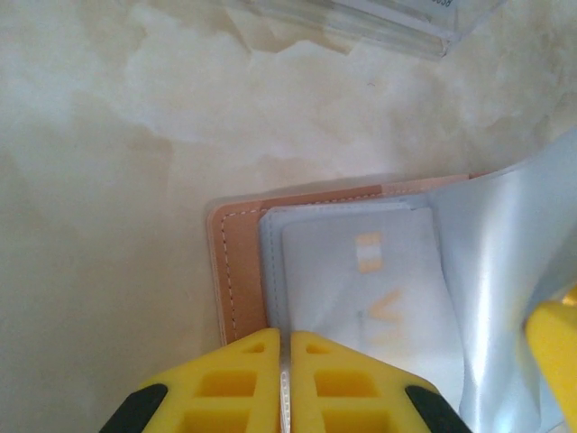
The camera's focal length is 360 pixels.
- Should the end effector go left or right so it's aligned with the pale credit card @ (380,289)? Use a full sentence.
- The lateral correction needed for the pale credit card @ (380,289) is to the right.
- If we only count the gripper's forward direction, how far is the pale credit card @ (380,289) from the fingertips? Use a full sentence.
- The approach depth from the fingertips to the pale credit card @ (380,289) is about 18 mm.
